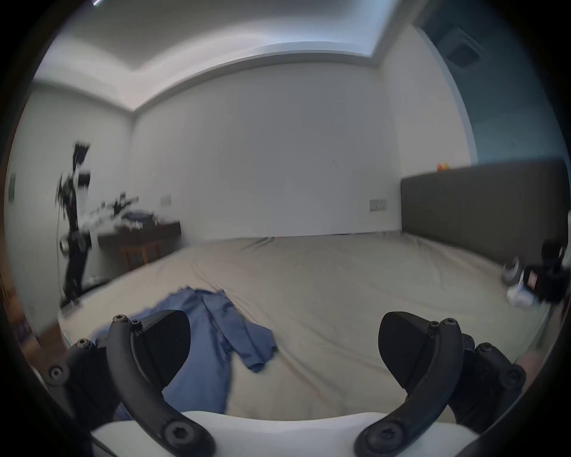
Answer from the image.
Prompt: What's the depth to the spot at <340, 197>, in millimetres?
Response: approximately 1421 millimetres

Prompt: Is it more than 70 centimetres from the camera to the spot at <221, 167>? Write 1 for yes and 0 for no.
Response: 1

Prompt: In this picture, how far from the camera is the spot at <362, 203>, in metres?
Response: approximately 1.410 metres

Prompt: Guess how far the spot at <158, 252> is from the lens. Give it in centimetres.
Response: approximately 138.4 centimetres

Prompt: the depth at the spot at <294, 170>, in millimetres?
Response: approximately 1414 millimetres

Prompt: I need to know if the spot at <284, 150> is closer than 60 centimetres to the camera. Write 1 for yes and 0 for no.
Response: 0

